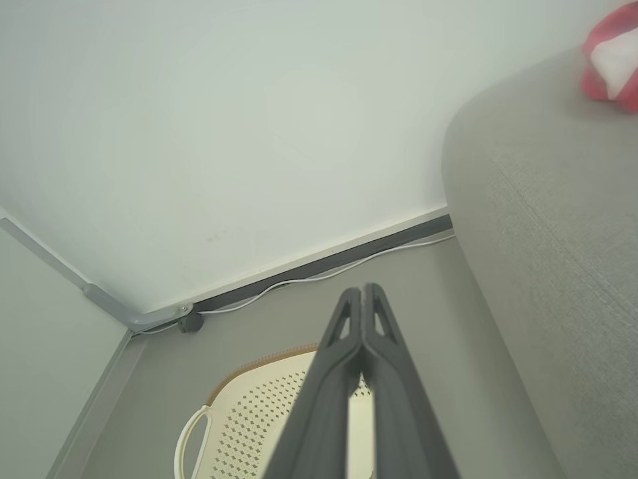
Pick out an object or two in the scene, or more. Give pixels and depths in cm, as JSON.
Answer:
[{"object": "seat", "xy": [631, 233], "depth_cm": 18.9}]

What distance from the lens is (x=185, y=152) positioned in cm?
73.6

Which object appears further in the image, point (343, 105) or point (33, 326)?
point (33, 326)

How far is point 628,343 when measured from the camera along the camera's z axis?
0.16m

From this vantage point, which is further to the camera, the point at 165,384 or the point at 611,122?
the point at 165,384

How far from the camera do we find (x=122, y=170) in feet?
2.52

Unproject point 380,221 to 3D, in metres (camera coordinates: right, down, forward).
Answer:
(0.154, -0.044, 0.820)

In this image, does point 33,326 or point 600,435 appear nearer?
point 600,435

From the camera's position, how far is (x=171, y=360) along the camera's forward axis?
0.93 m

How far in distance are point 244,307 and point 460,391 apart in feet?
2.12

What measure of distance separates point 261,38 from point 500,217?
517 millimetres

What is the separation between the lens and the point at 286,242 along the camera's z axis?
0.87 meters

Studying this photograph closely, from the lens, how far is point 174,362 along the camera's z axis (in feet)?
3.01

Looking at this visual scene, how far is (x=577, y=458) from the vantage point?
9.06 inches

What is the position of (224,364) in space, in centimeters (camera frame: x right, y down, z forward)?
(-23.1, 30.9, 81.4)

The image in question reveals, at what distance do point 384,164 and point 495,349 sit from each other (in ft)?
1.45

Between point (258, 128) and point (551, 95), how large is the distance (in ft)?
1.71

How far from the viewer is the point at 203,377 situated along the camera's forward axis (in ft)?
2.67
